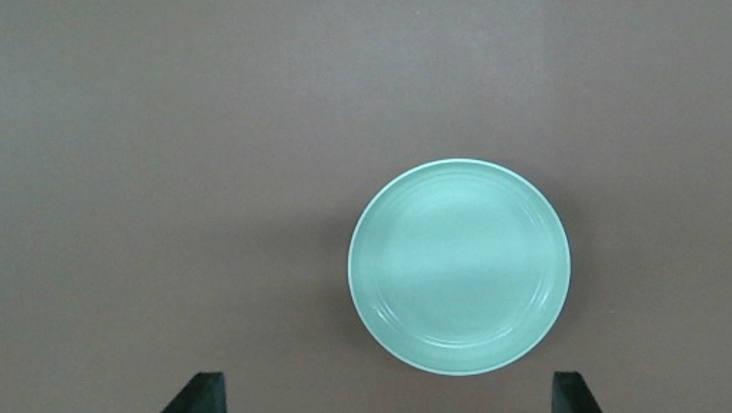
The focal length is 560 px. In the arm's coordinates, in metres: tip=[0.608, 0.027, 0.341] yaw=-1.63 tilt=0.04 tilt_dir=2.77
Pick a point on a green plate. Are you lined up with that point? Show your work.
Green plate: at (460, 253)
Spot straight below the gripper: (419, 196)
Offset right in the image ≈ 0.036 m
Offset up in the image ≈ -0.054 m
Image right, in the arm's axes = (cos(yaw), sin(yaw)) = (cos(-1.63), sin(-1.63)) = (-0.059, -0.998)
Image up, in the arm's axes = (-sin(yaw), cos(yaw)) = (0.998, -0.059)
Move = offset right · image right + offset up · image up = 0.036 · (-0.059, -0.998) + (-0.054) · (0.998, -0.059) = (-0.056, -0.033) m
Target = tip + move = (0.608, 0.027) + (-0.056, -0.033) = (0.552, -0.006) m
Length of the move = √((-0.056)² + (-0.033)²) = 0.065 m
Lined up (within 0.02 m)? 0.065 ≥ 0.02, so no
